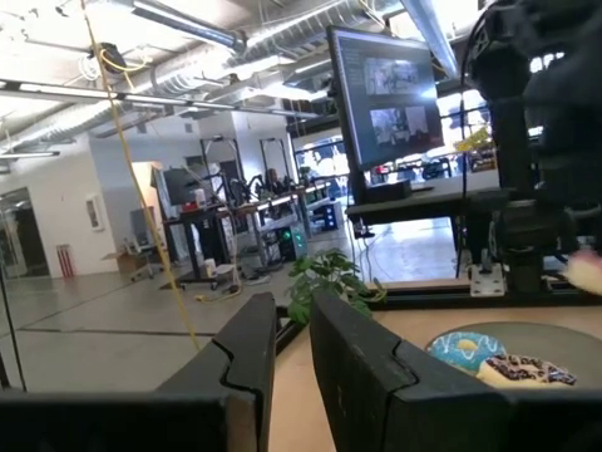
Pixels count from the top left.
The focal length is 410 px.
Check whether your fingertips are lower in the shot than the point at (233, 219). Yes.
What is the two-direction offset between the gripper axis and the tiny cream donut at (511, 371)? In gripper coordinates, pointing the fingers straight at the tiny cream donut at (511, 371) calls for a shift of 10.6 inches right and 9.2 inches down.
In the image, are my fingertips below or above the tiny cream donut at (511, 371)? The fingertips appear above the tiny cream donut at (511, 371) in the image.
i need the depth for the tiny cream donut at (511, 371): Looking through the camera, the tiny cream donut at (511, 371) is about 16.9 inches away.
